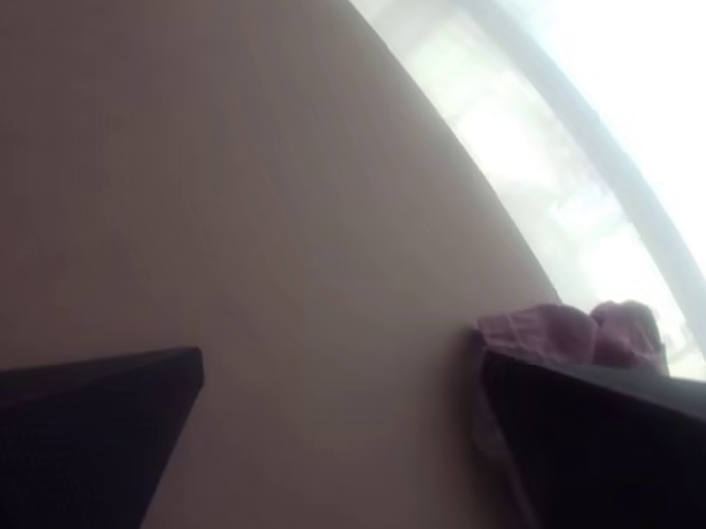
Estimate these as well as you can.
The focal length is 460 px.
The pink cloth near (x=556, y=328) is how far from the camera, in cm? 27.0
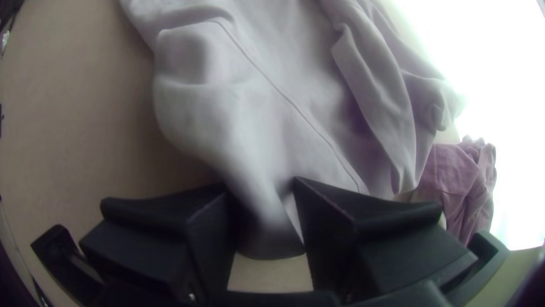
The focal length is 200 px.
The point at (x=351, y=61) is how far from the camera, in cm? 14.2
